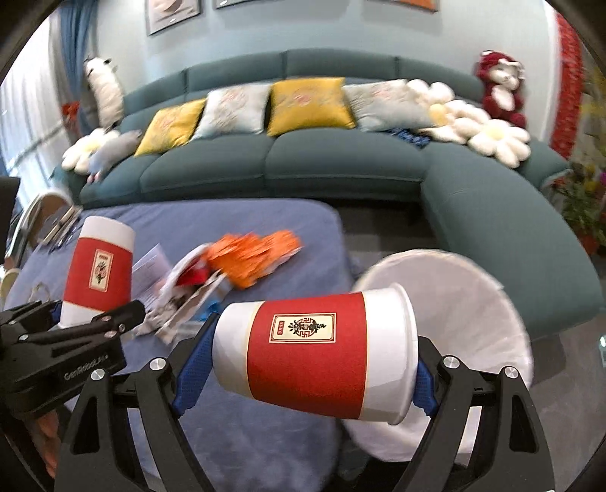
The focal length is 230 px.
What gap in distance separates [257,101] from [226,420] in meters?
1.396

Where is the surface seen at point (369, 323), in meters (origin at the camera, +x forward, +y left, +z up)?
(0.091, -0.027, -0.028)

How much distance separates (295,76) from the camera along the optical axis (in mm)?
1170

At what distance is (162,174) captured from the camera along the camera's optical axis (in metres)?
0.971

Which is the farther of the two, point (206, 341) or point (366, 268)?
point (366, 268)

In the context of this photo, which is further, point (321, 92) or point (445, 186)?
point (321, 92)

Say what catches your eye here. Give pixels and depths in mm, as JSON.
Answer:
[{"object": "white-lined trash bin", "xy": [462, 298], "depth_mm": 291}, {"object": "orange wrapper", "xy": [257, 255], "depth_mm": 368}, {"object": "torn carton", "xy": [191, 301], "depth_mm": 312}, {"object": "teal sofa", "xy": [341, 166], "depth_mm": 902}]

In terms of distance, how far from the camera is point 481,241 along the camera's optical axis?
1.685 feet

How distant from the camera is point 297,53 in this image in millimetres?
1073

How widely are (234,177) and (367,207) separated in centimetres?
71.8

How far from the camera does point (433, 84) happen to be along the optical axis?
104.1 cm

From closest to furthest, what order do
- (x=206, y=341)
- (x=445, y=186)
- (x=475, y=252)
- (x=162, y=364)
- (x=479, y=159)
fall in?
(x=162, y=364)
(x=206, y=341)
(x=475, y=252)
(x=445, y=186)
(x=479, y=159)

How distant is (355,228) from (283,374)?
3.610 ft

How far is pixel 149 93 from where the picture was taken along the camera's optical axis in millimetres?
1196

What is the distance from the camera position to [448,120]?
105.9 cm

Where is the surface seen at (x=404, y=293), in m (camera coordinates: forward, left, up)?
(0.100, -0.046, -0.018)

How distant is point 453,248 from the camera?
60.7 cm

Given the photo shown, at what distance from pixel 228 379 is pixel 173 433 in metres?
0.055
